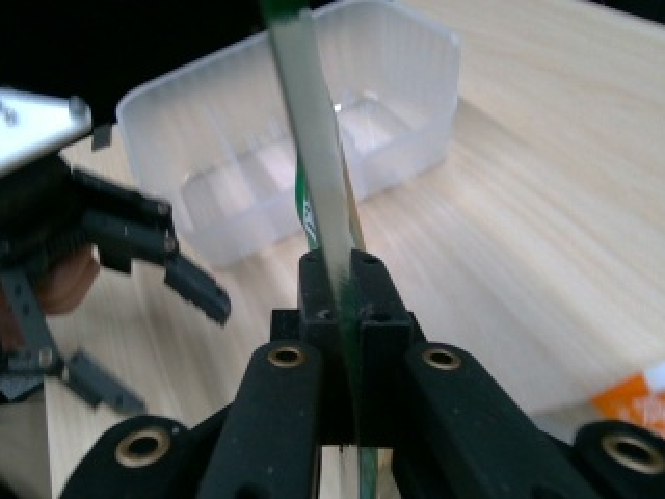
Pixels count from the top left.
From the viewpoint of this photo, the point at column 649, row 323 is 26.4 centimeters away.
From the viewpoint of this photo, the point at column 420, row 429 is 6.5 centimeters away.
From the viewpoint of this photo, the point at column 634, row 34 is 44.4 centimeters away.
